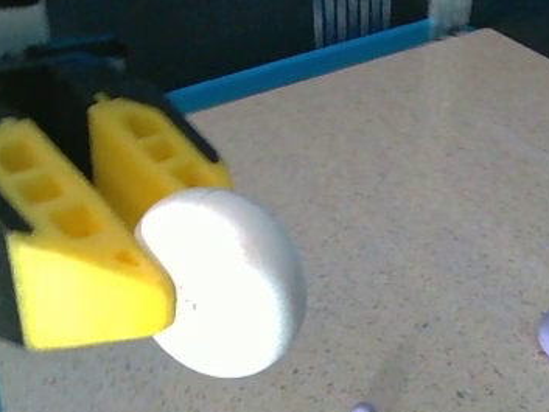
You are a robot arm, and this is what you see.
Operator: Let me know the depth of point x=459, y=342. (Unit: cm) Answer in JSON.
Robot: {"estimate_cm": 43.7}
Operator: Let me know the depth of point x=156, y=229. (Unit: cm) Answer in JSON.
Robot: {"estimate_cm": 14.7}
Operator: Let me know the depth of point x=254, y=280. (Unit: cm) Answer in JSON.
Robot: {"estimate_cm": 13.9}
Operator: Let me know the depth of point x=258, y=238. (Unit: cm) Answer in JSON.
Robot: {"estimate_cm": 14.2}
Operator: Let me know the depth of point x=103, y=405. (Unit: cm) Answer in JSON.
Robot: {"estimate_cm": 41.9}
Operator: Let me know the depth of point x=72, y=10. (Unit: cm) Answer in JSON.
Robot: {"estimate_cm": 69.4}
